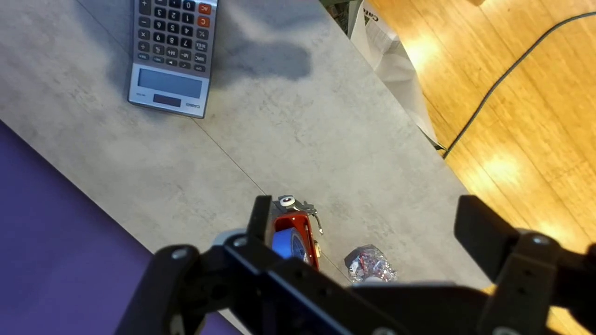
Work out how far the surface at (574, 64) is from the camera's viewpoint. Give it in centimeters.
109.7 centimeters.
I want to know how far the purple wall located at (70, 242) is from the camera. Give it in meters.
Estimated at 0.513 meters.
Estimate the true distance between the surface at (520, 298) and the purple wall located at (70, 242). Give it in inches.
About 23.3 inches.
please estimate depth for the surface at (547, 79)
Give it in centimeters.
Somewhere near 112.3 centimeters.
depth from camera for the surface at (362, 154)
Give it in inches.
Looks like 18.2 inches.
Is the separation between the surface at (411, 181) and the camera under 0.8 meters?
Yes
